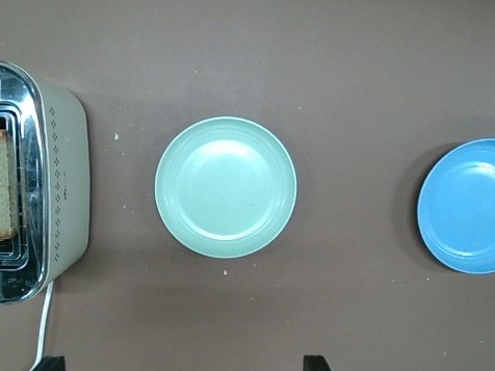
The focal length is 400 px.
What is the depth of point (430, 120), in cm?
57.8
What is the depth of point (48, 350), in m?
0.61
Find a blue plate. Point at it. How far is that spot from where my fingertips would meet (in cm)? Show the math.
Where the fingertips would meet: at (185, 364), depth ≈ 16.4 cm
Blue plate: at (480, 205), depth ≈ 58.8 cm
Ahead = object depth - fingertip depth = 58.8 - 16.4 = 42.4 cm
Right of the fingertips ≈ 40.7 cm
Down from the fingertips ≈ -7.3 cm
Total distance = √(ahead² + right² + down²) = √(42.4² + 40.7² + (-7.3)²) = 59.2 cm
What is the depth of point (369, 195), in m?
0.59
